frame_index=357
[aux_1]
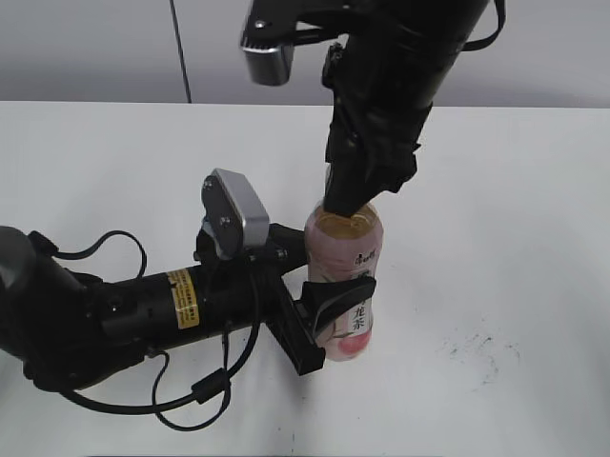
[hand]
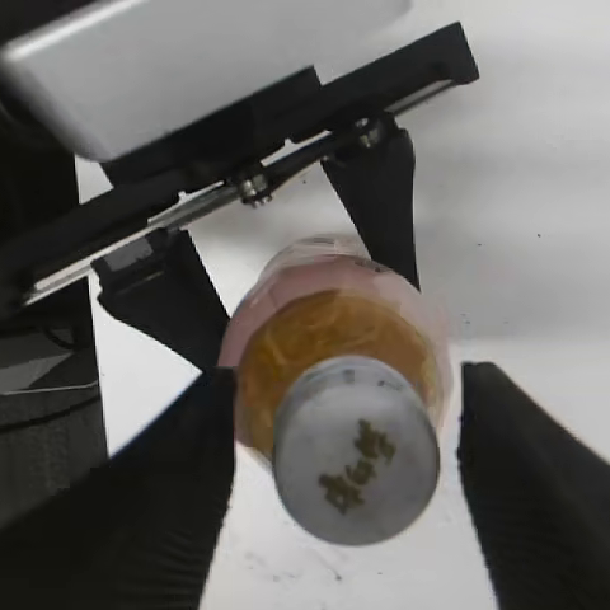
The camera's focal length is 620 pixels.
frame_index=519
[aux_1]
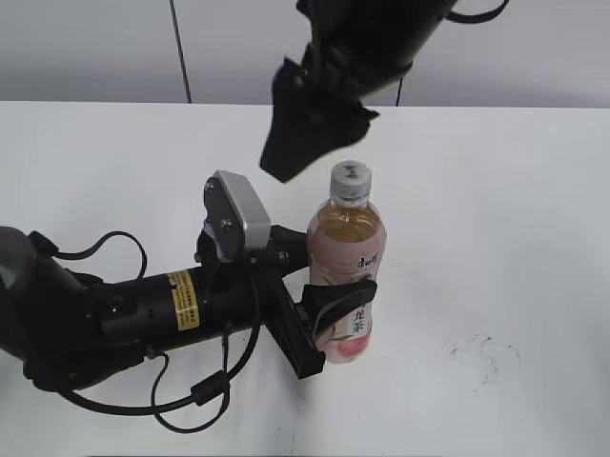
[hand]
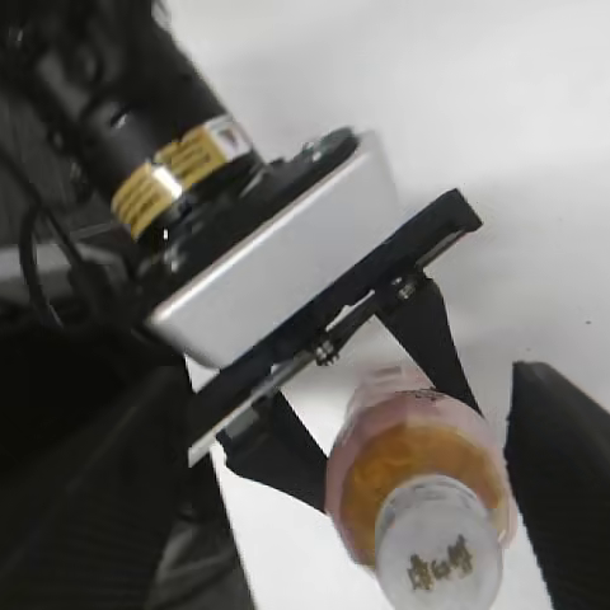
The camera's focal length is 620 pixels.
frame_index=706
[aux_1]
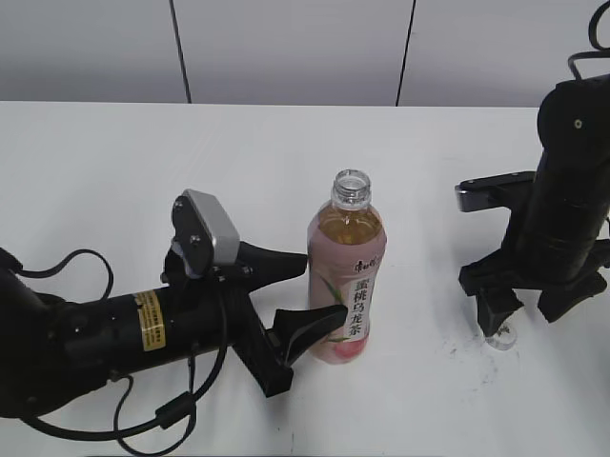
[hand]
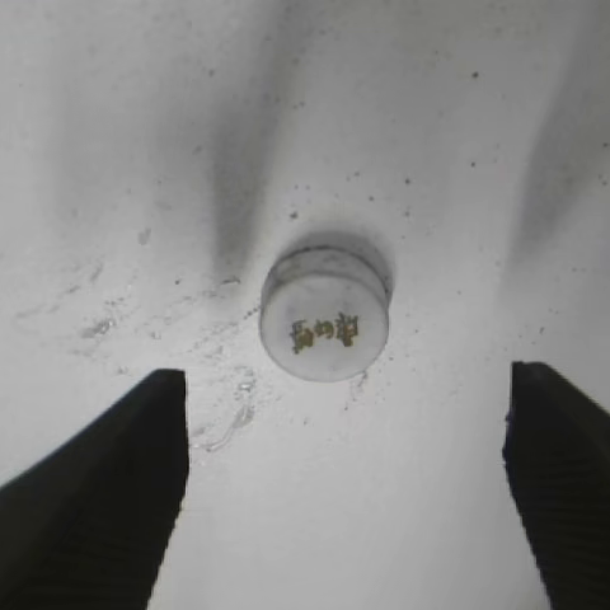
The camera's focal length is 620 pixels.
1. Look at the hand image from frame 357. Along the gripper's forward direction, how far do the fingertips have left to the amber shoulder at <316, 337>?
Roughly 2.4cm
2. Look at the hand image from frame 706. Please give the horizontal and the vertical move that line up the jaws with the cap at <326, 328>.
0.5cm to the left and 0.9cm up
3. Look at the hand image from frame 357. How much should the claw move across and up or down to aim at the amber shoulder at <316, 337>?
0.7cm to the left and 0.3cm up
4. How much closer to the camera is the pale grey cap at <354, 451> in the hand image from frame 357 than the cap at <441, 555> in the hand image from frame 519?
3.7cm
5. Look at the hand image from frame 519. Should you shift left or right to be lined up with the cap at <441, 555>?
Right
